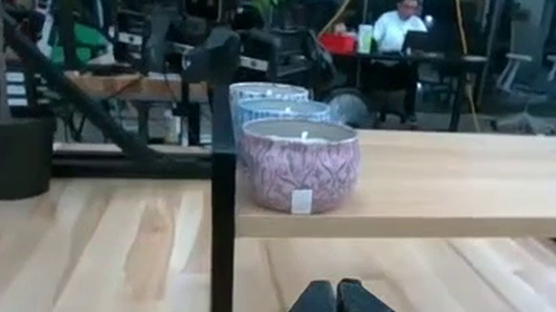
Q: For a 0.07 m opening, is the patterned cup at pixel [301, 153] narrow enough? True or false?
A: True.
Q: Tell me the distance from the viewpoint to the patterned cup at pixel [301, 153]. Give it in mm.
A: 227 mm.
